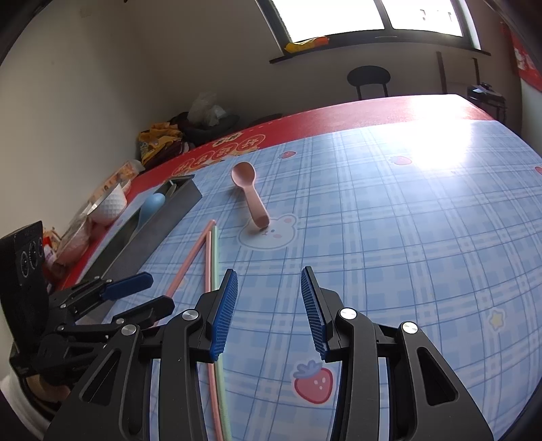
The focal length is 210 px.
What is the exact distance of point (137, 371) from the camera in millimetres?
49

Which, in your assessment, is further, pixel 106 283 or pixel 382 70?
pixel 382 70

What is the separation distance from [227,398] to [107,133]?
121.2 centimetres

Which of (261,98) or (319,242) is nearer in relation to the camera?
(319,242)

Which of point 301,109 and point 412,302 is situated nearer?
point 412,302

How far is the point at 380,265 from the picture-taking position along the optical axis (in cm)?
13.9

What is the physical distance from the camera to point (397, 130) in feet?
0.877

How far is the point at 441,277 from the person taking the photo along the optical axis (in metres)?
0.107

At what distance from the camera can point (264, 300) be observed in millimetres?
159

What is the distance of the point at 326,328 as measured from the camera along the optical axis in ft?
0.233

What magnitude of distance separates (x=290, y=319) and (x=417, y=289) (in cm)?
9.3

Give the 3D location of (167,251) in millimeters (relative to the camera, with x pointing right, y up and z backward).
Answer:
(-137, -35, -264)

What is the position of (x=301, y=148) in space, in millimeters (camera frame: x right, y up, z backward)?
(59, 128, -329)

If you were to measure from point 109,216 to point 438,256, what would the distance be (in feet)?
2.243

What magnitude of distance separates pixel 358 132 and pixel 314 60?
957 millimetres

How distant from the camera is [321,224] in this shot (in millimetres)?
193

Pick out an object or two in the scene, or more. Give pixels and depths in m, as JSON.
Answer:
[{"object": "tablecloth", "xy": [406, 220], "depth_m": 0.155}, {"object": "white bowl", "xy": [110, 204], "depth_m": 0.465}]

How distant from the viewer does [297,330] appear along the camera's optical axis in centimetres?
13.0
